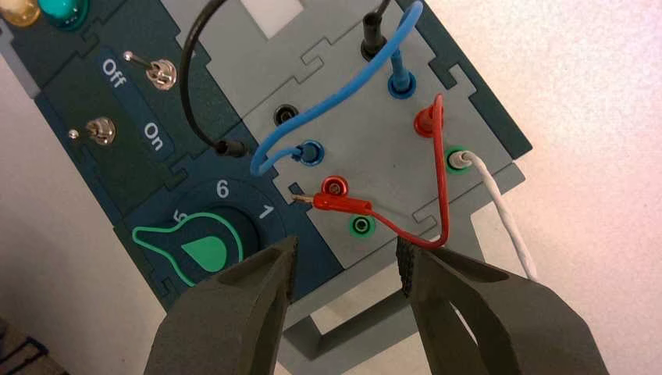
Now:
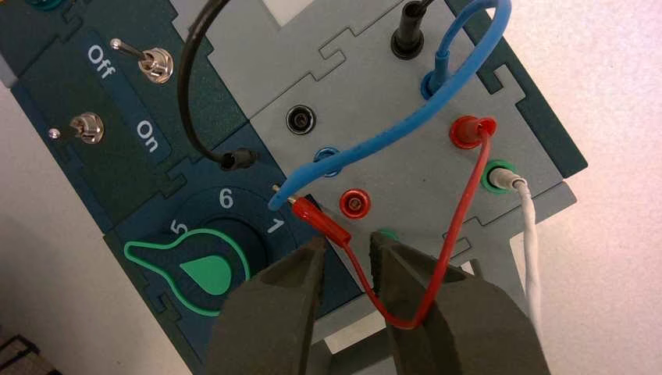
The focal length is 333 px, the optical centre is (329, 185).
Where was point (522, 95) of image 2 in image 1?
[473, 90]
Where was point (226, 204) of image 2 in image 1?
[223, 194]
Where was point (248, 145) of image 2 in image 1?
[241, 139]
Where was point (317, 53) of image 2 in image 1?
[299, 60]
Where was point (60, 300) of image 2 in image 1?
[68, 301]
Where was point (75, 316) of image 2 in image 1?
[82, 316]
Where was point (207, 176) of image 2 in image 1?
[205, 170]
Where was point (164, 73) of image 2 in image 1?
[168, 81]
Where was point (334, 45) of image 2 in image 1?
[313, 53]
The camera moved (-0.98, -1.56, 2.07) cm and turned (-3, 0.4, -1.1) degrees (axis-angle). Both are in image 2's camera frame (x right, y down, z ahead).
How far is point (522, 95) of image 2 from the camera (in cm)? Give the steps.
In image 1: (473, 90)
Lens distortion: small
With the camera's turn undone = (473, 90) rotated by (3, -0.4, 1.1) degrees = (475, 74)
Parallax in x = 475 − 522 = -47 px
Pixels from centre = 475 − 329 = 146 px
Depth = (focal length × move right − pixels from centre × move ahead) ÷ parallax = (333 × (-0.98) − 146 × 2.07) ÷ (-47) = (-326.34 − 302.22) ÷ (-47) = -628.56 ÷ (-47) = 13.4 cm
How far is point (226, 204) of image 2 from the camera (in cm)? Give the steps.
In image 1: (223, 194)
Lens distortion: small
With the camera's turn undone = (223, 194) rotated by (3, -0.4, 1.1) degrees = (220, 174)
Parallax in y = 174 − 204 = -30 px
Pixels from centre = 174 − 185 = -11 px
Depth = (focal length × move down − pixels from centre × move ahead) ÷ parallax = (333 × (-1.56) − (-11) × 2.07) ÷ (-30) = (-519.48 − (-22.77)) ÷ (-30) = -496.71 ÷ (-30) = 16.6 cm
